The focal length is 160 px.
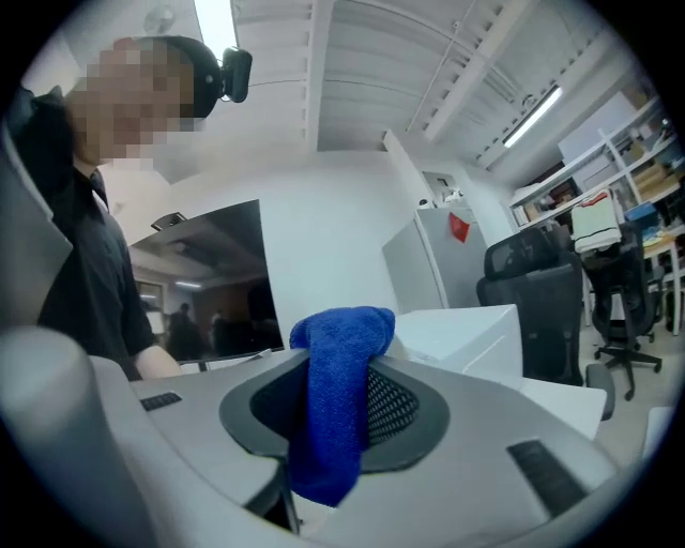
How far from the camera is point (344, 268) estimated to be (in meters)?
1.236

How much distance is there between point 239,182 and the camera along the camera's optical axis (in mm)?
1291

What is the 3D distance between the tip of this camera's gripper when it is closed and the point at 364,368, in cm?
2.7

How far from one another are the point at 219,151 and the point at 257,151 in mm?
424

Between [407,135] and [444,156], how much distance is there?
1.716 ft

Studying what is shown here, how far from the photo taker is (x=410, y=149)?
142.5cm

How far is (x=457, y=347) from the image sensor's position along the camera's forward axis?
229 mm

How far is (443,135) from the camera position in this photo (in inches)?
61.80

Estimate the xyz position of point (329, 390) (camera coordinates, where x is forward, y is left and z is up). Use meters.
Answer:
(0.085, 0.007, -0.072)

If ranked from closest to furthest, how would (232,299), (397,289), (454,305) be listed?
(232,299) → (454,305) → (397,289)

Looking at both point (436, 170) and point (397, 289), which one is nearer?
point (397, 289)

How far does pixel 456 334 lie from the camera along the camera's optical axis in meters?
0.279

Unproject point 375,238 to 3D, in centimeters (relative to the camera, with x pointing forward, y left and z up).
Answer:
(133.2, -28.6, 28.2)

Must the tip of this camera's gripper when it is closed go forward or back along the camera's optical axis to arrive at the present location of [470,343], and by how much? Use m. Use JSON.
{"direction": "forward", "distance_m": 0.124}

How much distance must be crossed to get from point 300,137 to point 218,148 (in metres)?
0.896

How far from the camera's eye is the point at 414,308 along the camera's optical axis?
1018 mm

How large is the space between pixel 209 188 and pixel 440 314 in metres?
2.052

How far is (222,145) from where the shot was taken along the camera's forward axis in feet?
3.944

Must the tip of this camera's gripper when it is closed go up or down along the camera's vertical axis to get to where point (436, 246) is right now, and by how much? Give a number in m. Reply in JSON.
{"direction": "up", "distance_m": 0.183}

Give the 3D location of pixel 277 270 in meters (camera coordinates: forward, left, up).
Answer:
(1.160, 0.475, 0.009)

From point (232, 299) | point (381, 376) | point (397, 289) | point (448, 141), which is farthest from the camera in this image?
point (448, 141)

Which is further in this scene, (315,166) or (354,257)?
(315,166)

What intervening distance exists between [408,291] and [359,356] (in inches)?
41.85

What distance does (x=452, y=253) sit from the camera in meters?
0.772

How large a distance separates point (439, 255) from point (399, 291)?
1.575 ft

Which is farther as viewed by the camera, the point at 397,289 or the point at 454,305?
the point at 397,289

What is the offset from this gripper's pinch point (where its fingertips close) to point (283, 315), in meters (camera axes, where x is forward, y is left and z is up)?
(0.984, 0.407, -0.258)
